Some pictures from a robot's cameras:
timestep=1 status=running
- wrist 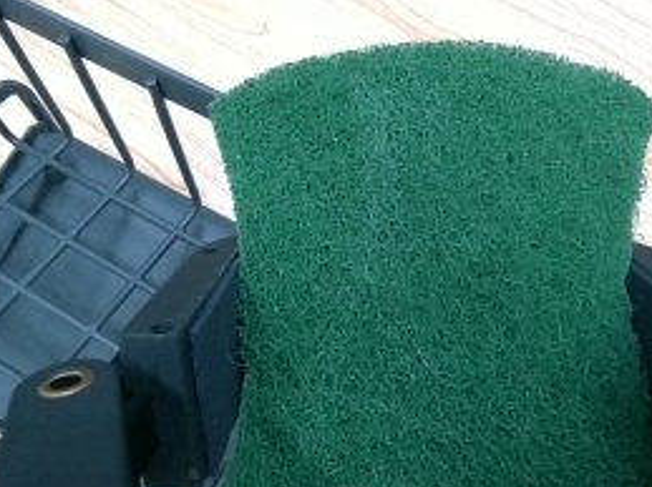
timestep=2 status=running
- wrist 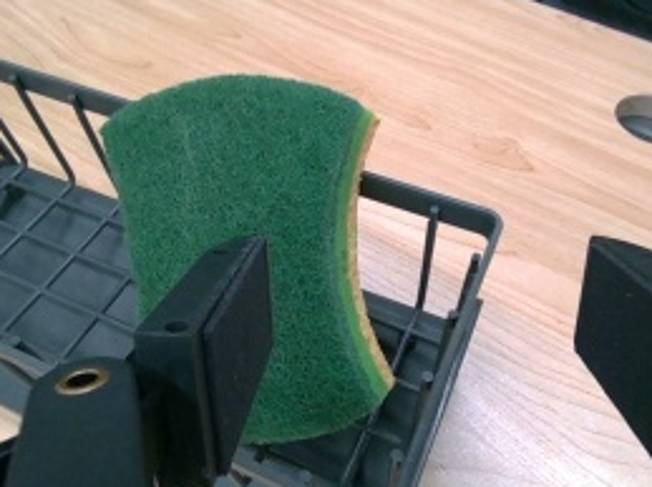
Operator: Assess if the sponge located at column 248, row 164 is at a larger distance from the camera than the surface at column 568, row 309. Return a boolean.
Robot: False
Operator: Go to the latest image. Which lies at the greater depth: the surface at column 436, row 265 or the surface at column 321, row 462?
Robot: The surface at column 436, row 265.
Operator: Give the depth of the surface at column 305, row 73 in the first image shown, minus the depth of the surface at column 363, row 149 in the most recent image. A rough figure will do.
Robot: -7 centimetres.
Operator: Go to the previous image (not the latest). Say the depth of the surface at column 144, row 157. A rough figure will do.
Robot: 25 centimetres.
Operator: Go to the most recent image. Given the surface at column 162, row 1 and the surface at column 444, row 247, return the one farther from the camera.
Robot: The surface at column 162, row 1.
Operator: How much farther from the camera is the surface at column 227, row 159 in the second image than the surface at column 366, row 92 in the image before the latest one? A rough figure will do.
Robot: 7 centimetres.
